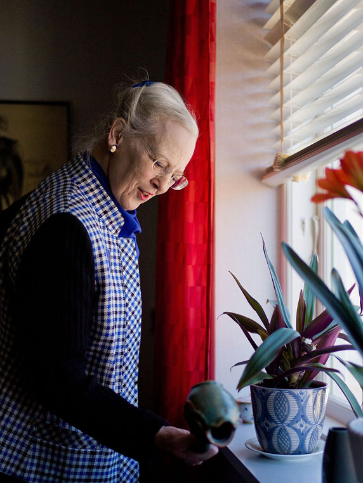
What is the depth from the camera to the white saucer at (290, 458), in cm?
106.2
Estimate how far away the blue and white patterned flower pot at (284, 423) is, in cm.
102.6
